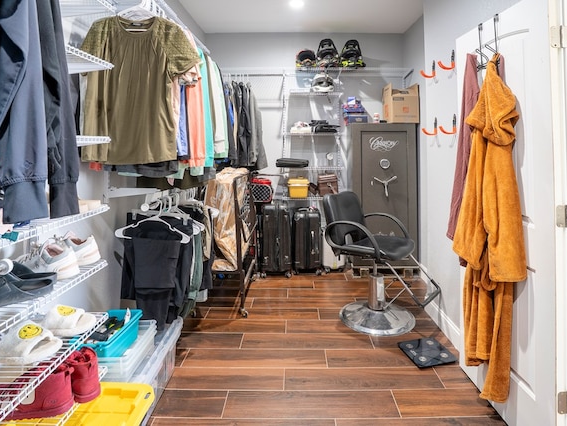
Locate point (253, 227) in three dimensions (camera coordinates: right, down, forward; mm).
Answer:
(-318, 151, 4016)

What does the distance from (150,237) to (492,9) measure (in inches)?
89.2

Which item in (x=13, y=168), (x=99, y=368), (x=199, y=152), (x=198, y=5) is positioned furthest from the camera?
(x=198, y=5)

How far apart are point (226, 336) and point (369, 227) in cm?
202

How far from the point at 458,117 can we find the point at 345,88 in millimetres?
2443

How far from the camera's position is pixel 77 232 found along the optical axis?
6.23ft

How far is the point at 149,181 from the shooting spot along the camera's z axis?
2.30 meters

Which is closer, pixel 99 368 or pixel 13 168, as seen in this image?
pixel 13 168

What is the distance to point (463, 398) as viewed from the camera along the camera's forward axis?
6.74 ft

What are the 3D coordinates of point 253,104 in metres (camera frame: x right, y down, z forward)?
(-0.31, -1.10, 3.93)

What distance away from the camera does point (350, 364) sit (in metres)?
2.40

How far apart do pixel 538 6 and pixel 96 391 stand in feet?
7.27

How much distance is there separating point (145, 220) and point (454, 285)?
206 cm

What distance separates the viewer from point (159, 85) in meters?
1.84

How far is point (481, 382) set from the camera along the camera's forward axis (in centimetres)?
204

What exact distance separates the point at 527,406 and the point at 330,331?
53.3 inches

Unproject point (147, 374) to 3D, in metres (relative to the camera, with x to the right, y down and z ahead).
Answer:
(-0.64, 0.76, 1.81)

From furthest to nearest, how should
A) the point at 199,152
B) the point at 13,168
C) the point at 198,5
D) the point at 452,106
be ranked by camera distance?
the point at 198,5
the point at 452,106
the point at 199,152
the point at 13,168

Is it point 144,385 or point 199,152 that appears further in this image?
point 199,152

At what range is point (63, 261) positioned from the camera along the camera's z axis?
1.29m

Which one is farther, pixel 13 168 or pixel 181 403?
pixel 181 403

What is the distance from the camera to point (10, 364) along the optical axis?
3.49ft

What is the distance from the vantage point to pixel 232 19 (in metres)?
4.09
